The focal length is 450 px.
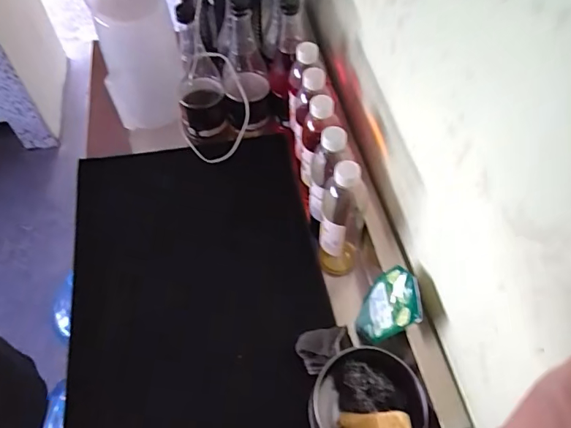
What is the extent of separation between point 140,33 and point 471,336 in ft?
2.20

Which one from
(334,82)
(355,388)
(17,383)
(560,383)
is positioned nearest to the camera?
(17,383)

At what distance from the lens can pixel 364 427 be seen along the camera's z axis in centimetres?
55.1

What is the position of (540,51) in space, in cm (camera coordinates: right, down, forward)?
(20.6, -13.1, 36.4)

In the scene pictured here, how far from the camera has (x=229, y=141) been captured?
2.897 ft

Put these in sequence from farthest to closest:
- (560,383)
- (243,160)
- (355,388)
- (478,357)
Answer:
1. (243,160)
2. (355,388)
3. (478,357)
4. (560,383)

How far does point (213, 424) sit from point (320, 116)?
21.20 inches

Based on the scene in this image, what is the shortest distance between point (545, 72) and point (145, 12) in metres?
0.61

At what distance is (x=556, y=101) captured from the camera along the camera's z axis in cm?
37.5

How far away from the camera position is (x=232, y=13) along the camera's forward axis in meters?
0.72

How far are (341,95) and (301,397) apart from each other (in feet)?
1.74

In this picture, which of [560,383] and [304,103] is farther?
[304,103]

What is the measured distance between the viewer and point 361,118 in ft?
2.62

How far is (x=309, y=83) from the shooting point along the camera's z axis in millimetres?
669

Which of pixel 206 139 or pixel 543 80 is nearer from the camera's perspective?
pixel 543 80

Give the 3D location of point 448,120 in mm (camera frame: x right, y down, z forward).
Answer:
(179, -103, 495)

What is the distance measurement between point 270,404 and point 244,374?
0.07 meters

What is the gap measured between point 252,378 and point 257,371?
1.9cm

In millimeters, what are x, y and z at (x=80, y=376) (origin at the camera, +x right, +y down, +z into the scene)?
(-329, 261, 733)

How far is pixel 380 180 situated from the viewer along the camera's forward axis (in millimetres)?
693

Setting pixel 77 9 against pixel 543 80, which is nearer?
pixel 543 80

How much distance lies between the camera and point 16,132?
1819mm

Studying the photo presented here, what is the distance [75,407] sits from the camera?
2.449 feet
